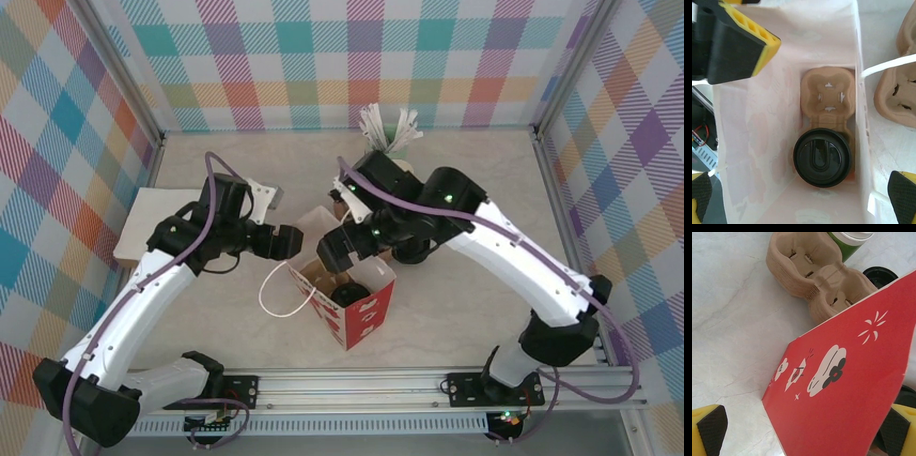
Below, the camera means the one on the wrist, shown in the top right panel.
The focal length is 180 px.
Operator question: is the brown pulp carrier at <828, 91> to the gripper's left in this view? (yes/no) no
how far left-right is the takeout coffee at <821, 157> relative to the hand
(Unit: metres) 0.035 m right
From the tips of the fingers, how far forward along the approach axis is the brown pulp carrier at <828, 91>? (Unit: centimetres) approximately 28.1 cm
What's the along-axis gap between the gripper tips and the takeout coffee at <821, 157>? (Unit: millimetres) approximately 144 mm
